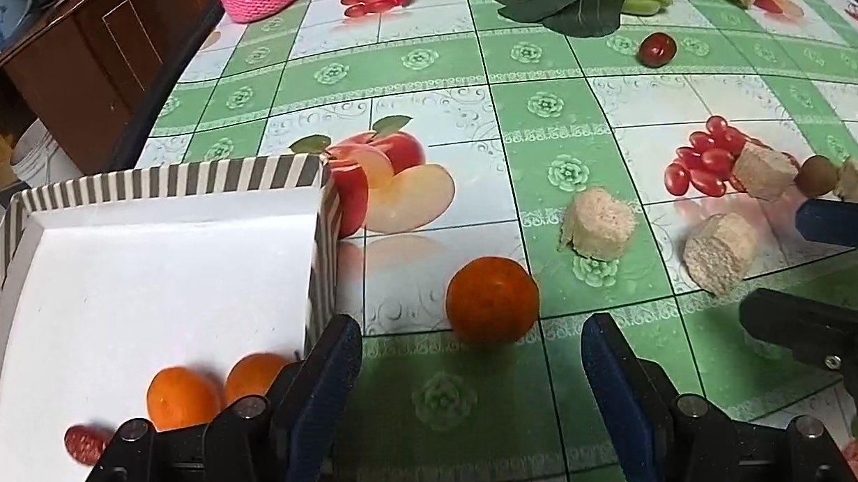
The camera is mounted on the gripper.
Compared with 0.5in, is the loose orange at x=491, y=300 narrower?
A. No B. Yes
A.

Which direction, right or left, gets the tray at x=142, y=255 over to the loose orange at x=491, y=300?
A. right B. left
A.

